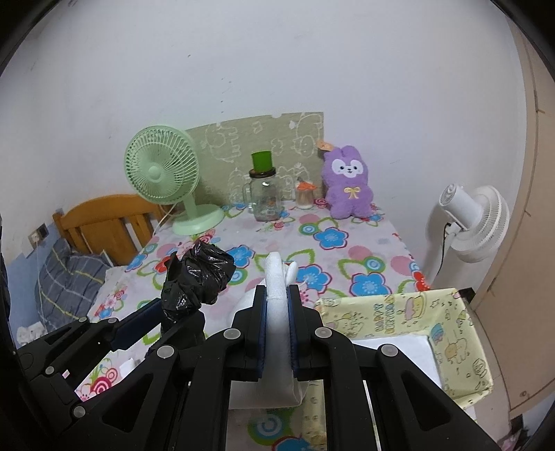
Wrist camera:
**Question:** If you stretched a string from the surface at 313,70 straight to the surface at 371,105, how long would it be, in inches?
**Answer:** 8 in.

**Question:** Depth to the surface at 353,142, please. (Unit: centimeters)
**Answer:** 59 cm.

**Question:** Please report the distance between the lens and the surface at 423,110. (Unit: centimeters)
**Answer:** 48 cm.

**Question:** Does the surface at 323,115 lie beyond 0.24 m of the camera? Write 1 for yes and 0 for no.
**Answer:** 1

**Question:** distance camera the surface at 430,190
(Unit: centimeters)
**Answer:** 64 cm.

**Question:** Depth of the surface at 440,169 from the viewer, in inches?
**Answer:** 23 in.

